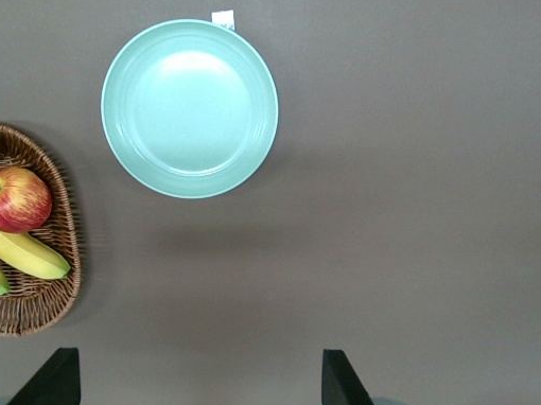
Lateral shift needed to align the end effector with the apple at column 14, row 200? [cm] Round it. 22 cm to the left
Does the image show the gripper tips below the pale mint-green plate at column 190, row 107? Yes
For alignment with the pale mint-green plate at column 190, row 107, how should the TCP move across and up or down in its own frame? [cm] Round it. 3 cm to the left, 14 cm up
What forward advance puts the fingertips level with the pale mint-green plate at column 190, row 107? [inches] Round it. Around 13 in
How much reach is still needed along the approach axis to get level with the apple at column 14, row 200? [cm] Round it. Around 29 cm
